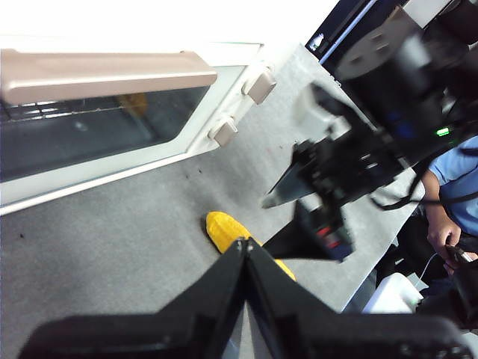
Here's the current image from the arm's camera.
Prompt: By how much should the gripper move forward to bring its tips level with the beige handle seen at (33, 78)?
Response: The beige handle seen at (33, 78) is 48 millimetres ahead.

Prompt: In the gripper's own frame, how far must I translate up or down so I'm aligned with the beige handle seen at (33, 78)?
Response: In the end effector's frame, the vertical correction needed to align with the beige handle seen at (33, 78) is 61 millimetres up.

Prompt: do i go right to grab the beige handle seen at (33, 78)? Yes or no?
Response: No.

